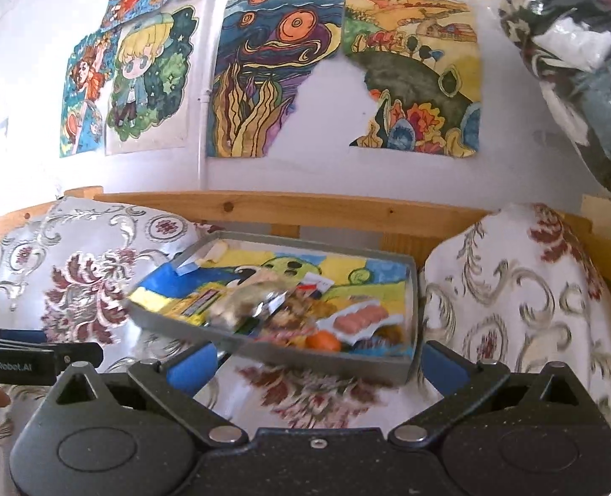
| distance between the wooden rail @ (315, 210) and the tray @ (413, 314) | 25 cm |
| the wooden rail @ (315, 210) or the yellow packet @ (193, 308) in front | the yellow packet |
| 3D distance between the spot at pixel (474, 282) and the yellow packet @ (193, 308) | 35 cm |
| the silvery packet @ (248, 301)–the spot at pixel (403, 369) distance | 19 cm |
